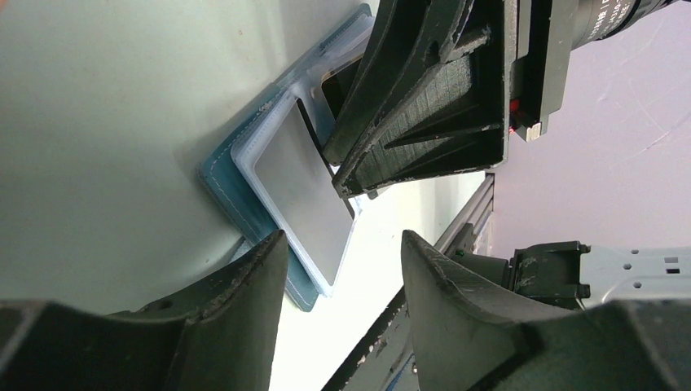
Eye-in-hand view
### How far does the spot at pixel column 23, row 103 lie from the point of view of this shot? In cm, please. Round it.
9 centimetres

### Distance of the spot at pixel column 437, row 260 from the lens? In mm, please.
108 millimetres

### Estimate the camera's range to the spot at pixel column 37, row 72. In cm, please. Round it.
9 centimetres

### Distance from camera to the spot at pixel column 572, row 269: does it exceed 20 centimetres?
yes

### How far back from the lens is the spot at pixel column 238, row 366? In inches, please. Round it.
3 inches

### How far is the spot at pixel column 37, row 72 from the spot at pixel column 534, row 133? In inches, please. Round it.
7 inches

